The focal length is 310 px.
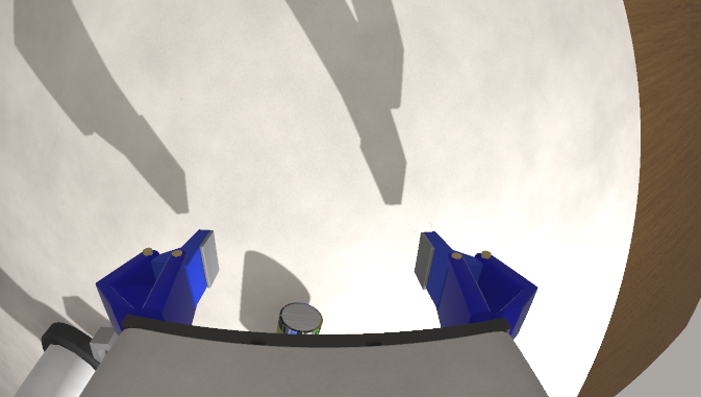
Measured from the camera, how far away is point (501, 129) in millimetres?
158

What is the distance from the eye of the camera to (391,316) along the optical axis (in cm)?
19.9

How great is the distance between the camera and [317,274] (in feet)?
0.58

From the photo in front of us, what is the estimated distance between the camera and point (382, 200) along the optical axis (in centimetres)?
16.5

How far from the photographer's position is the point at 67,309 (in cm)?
17.2

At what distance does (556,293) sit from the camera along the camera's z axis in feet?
0.73

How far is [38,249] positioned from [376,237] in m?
0.26

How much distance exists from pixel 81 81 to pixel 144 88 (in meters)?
0.04

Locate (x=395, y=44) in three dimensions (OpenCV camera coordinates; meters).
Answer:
(0.023, -0.073, 0.135)

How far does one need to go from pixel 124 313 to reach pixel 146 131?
96mm

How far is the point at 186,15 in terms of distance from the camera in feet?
0.38

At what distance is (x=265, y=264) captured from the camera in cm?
17.1

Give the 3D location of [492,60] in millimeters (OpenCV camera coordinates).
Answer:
(78, -71, 143)

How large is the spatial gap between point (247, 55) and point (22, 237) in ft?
0.76

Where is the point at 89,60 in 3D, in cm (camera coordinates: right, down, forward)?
(-14.0, -7.4, 11.2)

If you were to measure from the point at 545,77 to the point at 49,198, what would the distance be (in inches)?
12.81

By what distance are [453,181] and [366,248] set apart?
62 millimetres

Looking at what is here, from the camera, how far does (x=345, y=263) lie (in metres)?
0.18
